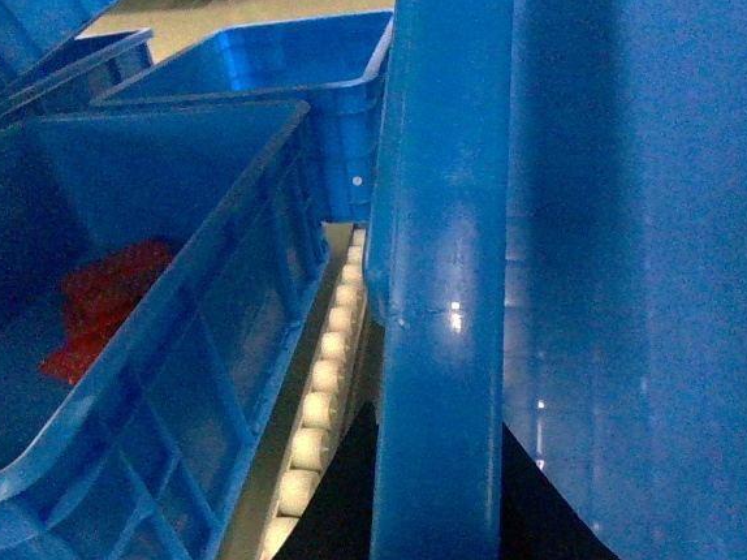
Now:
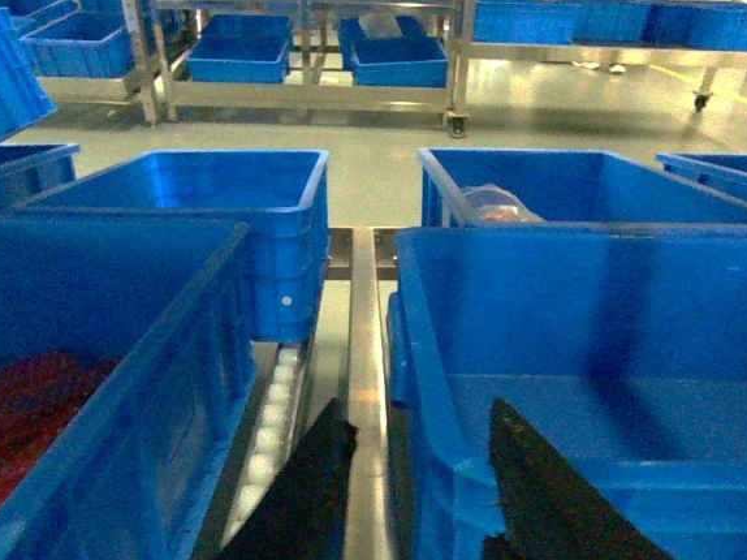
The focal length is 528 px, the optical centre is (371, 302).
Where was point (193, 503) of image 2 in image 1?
[270, 376]
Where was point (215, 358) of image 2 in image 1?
[281, 243]
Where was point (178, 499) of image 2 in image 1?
[254, 373]
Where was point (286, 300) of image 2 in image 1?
[357, 180]
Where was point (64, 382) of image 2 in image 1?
[155, 268]
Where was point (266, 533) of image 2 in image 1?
on the gripper
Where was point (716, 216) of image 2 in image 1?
out of view
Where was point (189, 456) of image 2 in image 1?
[262, 335]
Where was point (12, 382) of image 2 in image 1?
[113, 269]
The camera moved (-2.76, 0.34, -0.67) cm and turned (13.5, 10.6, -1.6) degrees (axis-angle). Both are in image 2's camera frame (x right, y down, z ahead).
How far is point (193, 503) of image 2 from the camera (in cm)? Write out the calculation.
Same point in image 1: (270, 376)
Lens distortion: small
With the camera's turn undone = (270, 376) rotated by (-13.5, -10.6, 1.6) degrees = (149, 514)
Shift in x = 149 - 193 = -44 px
Pixels from centre = 149 - 371 = -222 px
Depth = (focal length * move right - pixels from centre * move ahead) / shift = (528 * (-2.76) - (-222) * (-0.67)) / (-44) = (-1457.28 - 148.74) / (-44) = -1606.02 / (-44) = 36.5 cm
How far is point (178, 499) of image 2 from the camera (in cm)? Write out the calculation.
Same point in image 1: (254, 373)
Lens distortion: small
With the camera's turn undone = (254, 373) rotated by (-13.5, -10.6, 1.6) degrees = (130, 511)
Shift in x = 130 - 178 = -48 px
Pixels from centre = 130 - 371 = -241 px
Depth = (focal length * move right - pixels from centre * move ahead) / shift = (528 * (-2.76) - (-241) * (-0.67)) / (-48) = (-1457.28 - 161.47) / (-48) = -1618.75 / (-48) = 33.7 cm
